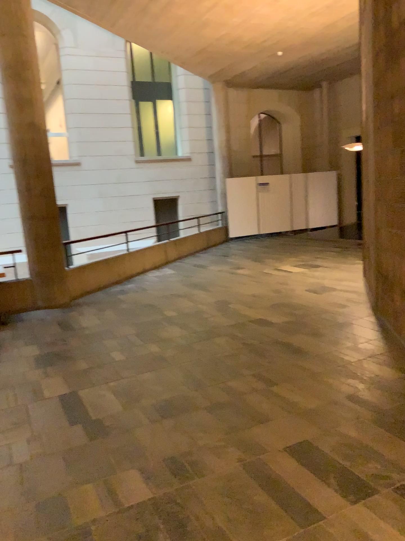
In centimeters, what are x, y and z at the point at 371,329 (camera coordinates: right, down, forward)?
(175, 63, 468)

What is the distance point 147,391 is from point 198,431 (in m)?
0.81

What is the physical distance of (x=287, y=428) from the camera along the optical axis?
2.95 meters

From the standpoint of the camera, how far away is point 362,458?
2572 millimetres

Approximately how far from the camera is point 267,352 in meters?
4.34

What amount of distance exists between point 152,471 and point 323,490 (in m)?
0.96

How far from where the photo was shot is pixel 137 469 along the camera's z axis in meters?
2.63

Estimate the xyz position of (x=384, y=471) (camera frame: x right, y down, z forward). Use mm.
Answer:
(983, 1100, 2447)

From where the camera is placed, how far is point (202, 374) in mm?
3957

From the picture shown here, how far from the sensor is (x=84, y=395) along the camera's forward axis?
12.1ft

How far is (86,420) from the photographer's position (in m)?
3.27

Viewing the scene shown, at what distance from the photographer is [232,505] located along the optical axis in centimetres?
228

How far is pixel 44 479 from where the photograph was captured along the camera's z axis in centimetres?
262

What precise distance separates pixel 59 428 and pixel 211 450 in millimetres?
1151

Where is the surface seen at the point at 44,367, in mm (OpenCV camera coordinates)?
(-1554, 964, 4391)
